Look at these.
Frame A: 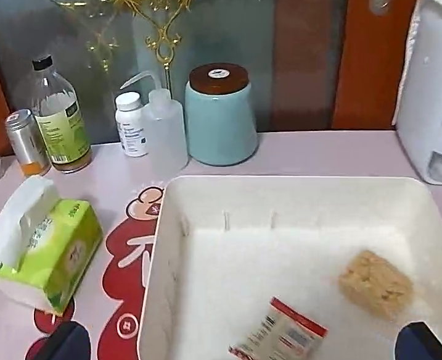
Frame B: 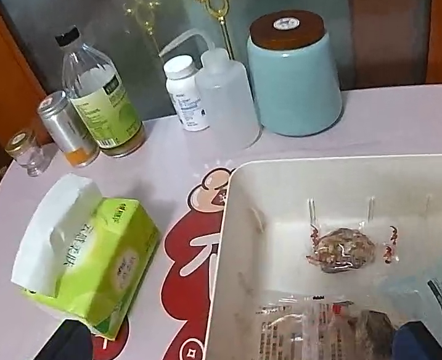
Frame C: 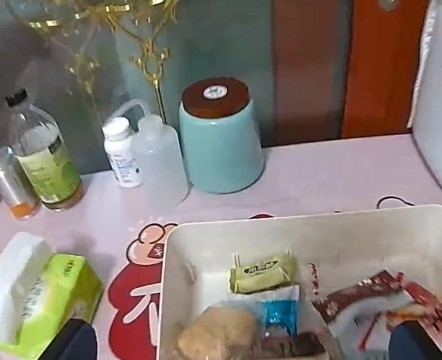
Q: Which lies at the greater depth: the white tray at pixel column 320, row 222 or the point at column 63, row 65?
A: the point at column 63, row 65
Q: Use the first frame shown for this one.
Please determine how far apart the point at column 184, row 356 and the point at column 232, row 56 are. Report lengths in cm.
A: about 47.0 cm
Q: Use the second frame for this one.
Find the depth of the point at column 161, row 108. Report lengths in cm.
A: about 60.2 cm
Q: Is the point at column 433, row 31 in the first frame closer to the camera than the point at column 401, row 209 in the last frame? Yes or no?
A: no
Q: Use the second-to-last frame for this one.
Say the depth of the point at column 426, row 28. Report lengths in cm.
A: about 46.4 cm
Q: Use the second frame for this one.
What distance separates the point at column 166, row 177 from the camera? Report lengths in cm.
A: about 48.5 cm
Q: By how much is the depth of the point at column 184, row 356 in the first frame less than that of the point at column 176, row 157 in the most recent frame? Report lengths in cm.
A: 14.0 cm
